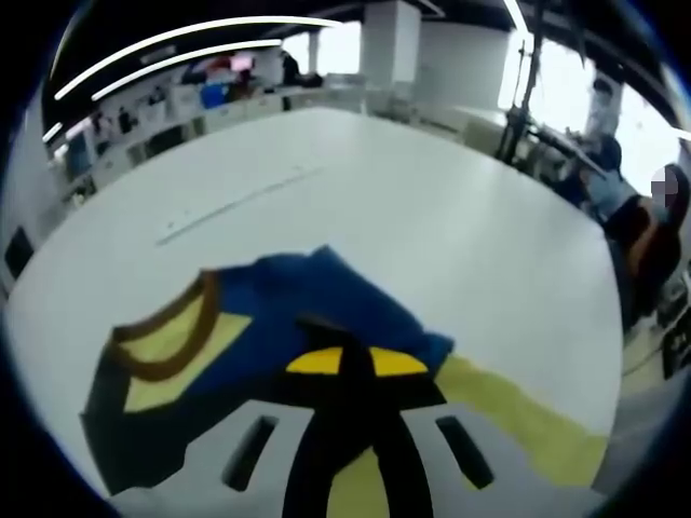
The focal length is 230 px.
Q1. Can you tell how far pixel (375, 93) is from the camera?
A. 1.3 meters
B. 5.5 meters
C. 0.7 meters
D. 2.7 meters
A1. D. 2.7 meters

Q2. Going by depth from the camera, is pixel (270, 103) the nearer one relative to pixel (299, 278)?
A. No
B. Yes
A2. A. No

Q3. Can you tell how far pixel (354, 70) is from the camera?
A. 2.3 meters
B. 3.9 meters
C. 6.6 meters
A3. B. 3.9 meters

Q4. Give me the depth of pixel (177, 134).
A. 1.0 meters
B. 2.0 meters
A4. B. 2.0 meters

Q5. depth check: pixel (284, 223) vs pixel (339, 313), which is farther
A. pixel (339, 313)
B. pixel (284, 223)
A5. B. pixel (284, 223)

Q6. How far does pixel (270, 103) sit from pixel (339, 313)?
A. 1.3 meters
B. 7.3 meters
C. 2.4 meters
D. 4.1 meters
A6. C. 2.4 meters

